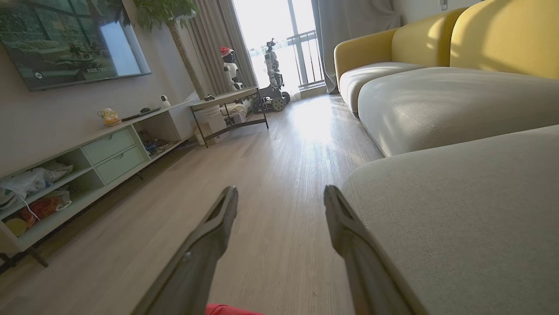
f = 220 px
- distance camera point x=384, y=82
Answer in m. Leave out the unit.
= 1.28
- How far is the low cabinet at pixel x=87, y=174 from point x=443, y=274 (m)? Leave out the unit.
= 1.87
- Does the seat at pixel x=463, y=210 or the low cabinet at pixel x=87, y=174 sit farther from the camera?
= low cabinet
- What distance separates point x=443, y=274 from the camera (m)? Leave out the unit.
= 0.23
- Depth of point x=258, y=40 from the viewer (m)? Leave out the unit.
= 3.74
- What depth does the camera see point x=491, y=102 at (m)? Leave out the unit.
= 0.60
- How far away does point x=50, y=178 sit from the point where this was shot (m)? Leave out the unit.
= 1.24
